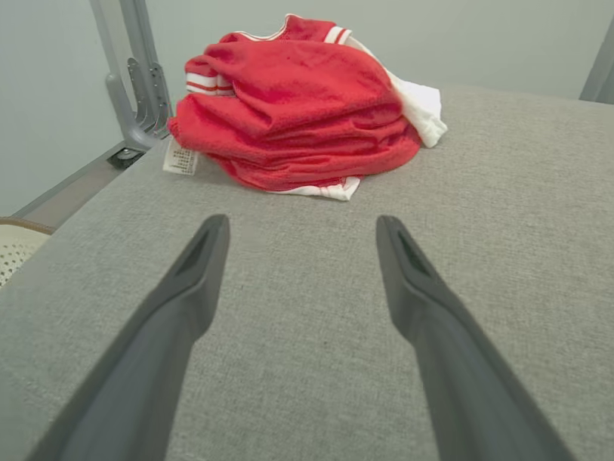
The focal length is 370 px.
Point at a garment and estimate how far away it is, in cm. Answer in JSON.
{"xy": [294, 112], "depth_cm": 25.9}
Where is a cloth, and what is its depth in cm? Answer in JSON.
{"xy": [583, 208], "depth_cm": 25.7}
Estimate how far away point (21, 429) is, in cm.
18.4
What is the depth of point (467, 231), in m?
0.246
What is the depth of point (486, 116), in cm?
37.6
